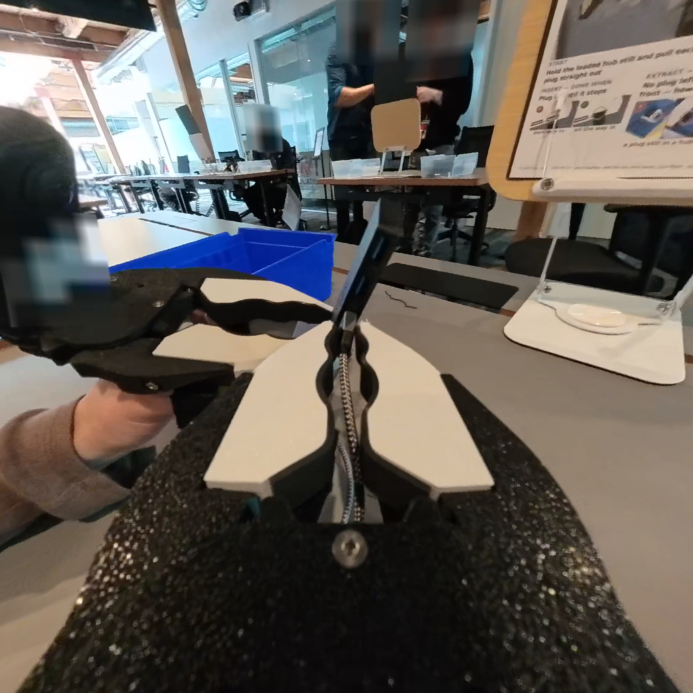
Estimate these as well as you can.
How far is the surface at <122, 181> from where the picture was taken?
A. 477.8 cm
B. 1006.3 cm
A
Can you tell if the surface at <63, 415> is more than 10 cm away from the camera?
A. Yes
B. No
A
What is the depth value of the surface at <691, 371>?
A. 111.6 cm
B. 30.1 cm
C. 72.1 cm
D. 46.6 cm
B
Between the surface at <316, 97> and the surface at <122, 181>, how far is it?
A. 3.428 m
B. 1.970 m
A
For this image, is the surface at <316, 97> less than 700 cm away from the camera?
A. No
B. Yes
B
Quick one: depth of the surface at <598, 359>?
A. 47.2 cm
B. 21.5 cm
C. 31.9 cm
C
